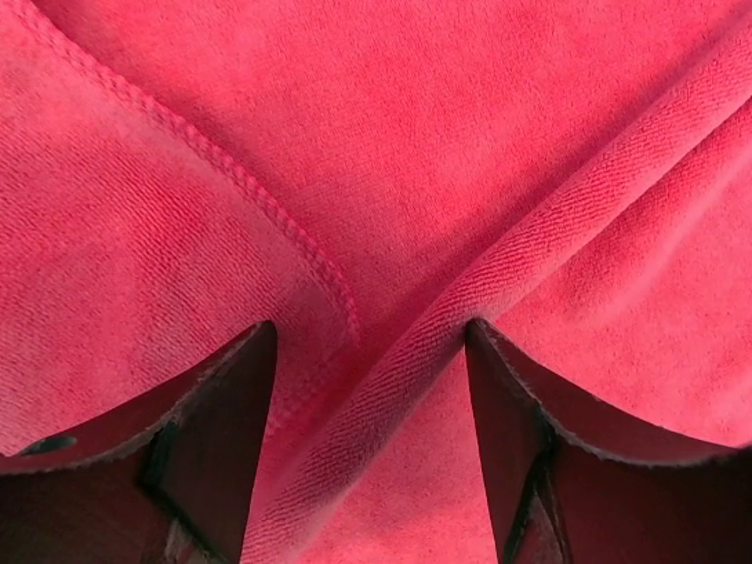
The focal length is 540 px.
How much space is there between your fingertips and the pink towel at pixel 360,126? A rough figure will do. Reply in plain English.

The pink towel at pixel 360,126 sits 6 cm from the gripper's fingertips.

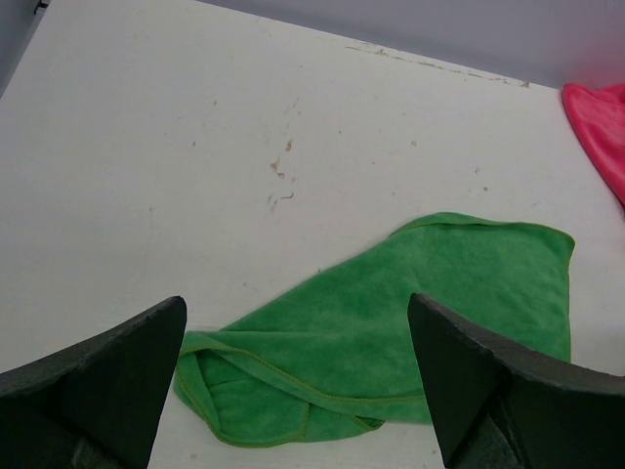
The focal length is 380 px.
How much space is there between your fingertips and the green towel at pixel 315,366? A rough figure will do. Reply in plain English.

The green towel at pixel 315,366 sits 21 cm from the gripper's fingertips.

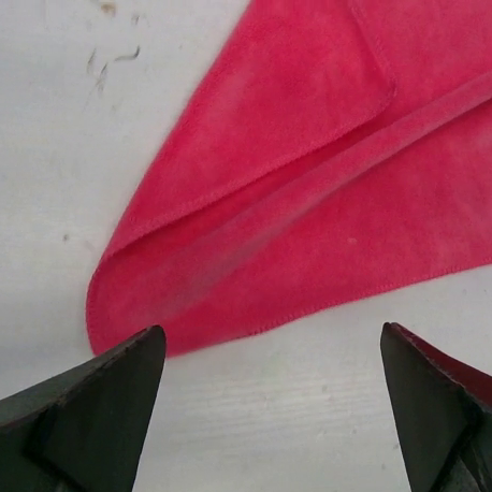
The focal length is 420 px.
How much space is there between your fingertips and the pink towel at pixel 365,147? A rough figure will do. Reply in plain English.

The pink towel at pixel 365,147 sits 16 cm from the gripper's fingertips.

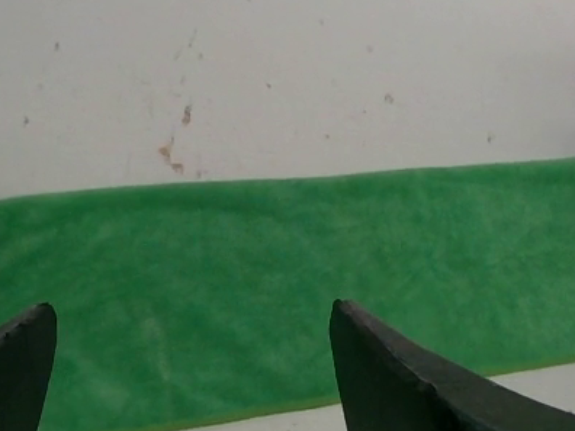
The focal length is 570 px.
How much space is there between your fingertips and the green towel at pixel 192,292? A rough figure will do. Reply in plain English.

The green towel at pixel 192,292 sits 20 cm from the gripper's fingertips.

